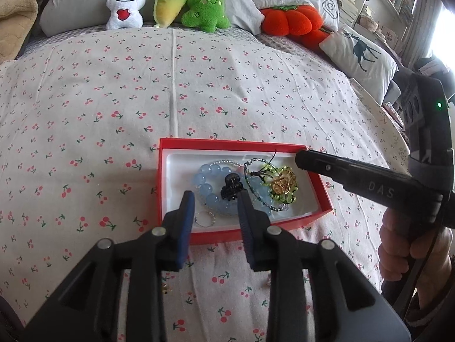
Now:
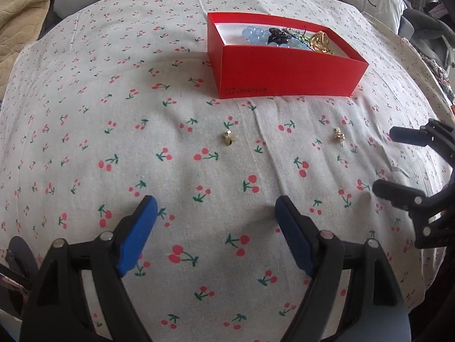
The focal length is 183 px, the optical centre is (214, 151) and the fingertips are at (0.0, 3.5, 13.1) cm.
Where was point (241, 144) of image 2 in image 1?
[175, 294]
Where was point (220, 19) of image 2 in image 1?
[175, 144]
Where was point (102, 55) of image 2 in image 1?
[58, 137]
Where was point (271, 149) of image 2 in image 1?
[200, 302]
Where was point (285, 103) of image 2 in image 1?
[225, 255]
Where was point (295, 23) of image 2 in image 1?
[265, 146]
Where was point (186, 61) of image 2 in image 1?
[134, 187]
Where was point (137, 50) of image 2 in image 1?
[90, 148]
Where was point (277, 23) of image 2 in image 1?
[242, 148]
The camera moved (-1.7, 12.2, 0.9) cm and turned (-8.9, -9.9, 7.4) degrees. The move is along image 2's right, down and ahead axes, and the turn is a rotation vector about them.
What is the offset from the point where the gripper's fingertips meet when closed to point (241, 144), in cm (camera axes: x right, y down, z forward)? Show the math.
Match in image 1: (175, 294)
Lens distortion: too large to triangulate
Estimated depth ≈ 14.2 cm
Right of the camera = (x - centre x) · depth / focal length = (241 - 214) · 14.2 / 183 = 2.1 cm
Down from the camera = (y - centre y) · depth / focal length = (144 - 151) · 14.2 / 183 = -0.5 cm
Offset = (right, down, depth) - fingertips = (2.1, -0.5, 14.2) - (0.0, 3.5, 13.1) = (2.1, -4.0, 1.1) cm
Between the fingers? no
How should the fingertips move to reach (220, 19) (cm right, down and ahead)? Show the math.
Match in image 1: (175, 144)
Lens distortion: too large to triangulate
Estimated depth ≈ 17.1 cm
Right of the camera ≈ 0.7 cm
Down from the camera ≈ -15.2 cm
Offset = (right, down, depth) - fingertips = (0.7, -15.2, 17.1) - (0.0, 3.5, 13.1) = (0.7, -18.7, 4.0) cm
Between the fingers? no
